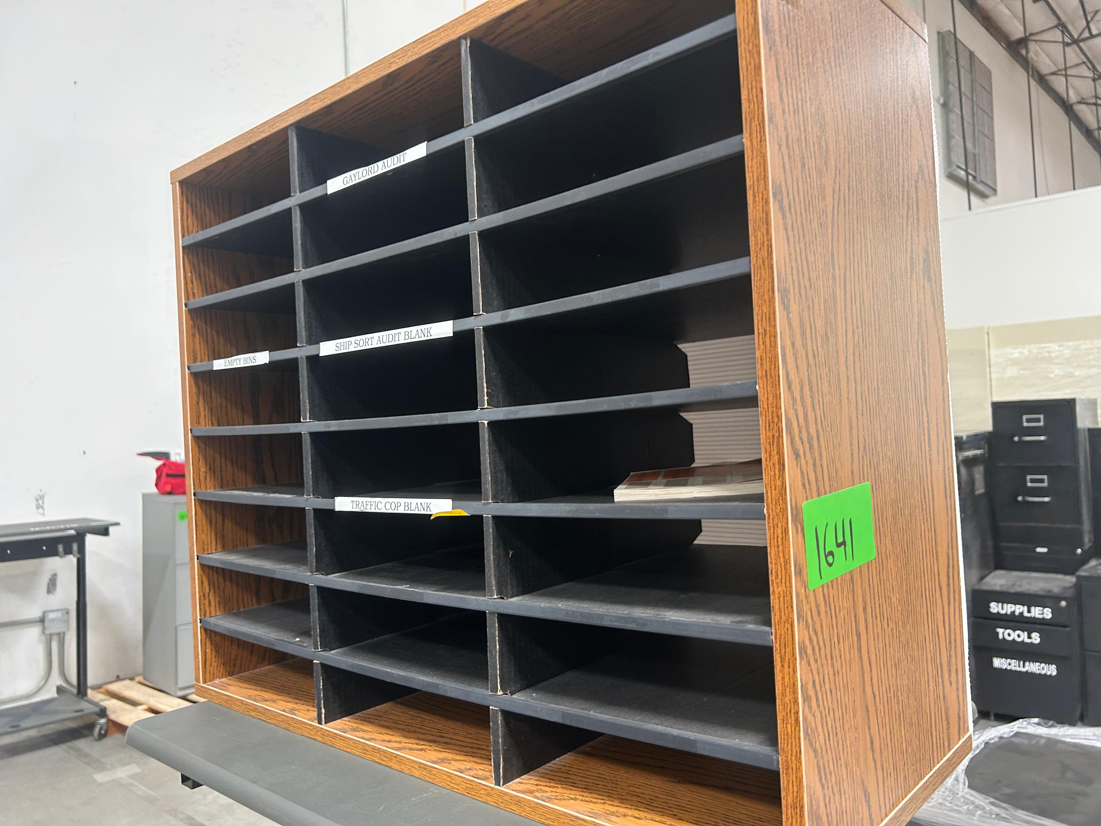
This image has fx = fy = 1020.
In the real world, how long is the black vertical divider at (510, 632)? Say it as you would aloud.
=> Sixty centimetres
Tell me which of the wooden side panel with grain at (230, 453) and the black vertical divider at (510, 632) sits nearer to the lens.
=> The black vertical divider
Taking depth into account, what's the distance between the wooden side panel with grain at (230, 453) and the black shelf divider at (550, 674)? Say it as you would aloud.
=> Fifty-five centimetres
length the wooden side panel with grain at (230, 453) please
Say it as you would aloud.
=> Fifty-seven centimetres
Guess how far the green tag on wood is from the lens. Say it as you would aloud.
=> Seventy-one centimetres
